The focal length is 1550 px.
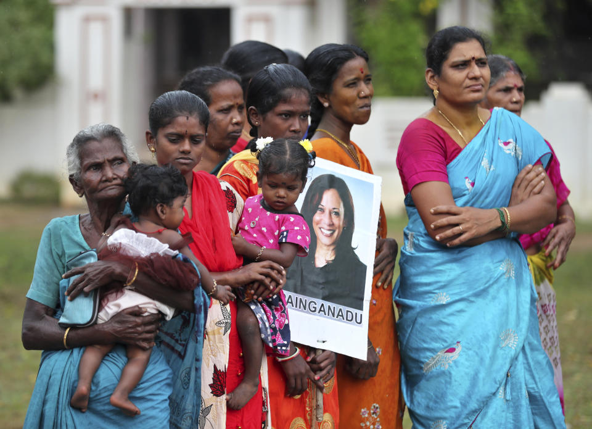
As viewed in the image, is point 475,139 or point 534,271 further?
point 534,271

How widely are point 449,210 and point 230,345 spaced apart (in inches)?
49.6

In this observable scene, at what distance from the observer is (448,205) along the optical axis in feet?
22.6

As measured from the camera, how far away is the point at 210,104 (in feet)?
25.5

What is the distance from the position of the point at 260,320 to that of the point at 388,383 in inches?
61.0

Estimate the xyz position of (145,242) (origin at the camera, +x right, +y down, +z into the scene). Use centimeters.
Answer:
(-54, 10, 557)

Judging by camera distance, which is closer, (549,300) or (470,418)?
(470,418)

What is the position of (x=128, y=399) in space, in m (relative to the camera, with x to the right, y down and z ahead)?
(-0.61, 0.67, 5.60)

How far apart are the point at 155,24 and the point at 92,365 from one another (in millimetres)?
31701

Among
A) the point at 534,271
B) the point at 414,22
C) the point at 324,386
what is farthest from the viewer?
the point at 414,22

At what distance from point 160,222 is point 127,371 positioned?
56 cm

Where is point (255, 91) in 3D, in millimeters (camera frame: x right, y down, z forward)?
(-187, -572, 7187)

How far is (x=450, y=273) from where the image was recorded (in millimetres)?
7137

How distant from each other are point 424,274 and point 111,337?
2103 millimetres

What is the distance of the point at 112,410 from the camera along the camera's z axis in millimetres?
5629

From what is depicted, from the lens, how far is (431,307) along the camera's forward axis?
7.22m

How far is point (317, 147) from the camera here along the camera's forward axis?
7.40 meters

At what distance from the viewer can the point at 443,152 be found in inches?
284

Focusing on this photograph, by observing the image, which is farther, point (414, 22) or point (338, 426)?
point (414, 22)

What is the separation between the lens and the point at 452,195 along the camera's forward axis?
7117 millimetres

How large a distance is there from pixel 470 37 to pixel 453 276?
1.14m

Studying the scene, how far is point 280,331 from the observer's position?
20.7 feet

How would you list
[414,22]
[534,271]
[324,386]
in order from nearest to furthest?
1. [324,386]
2. [534,271]
3. [414,22]
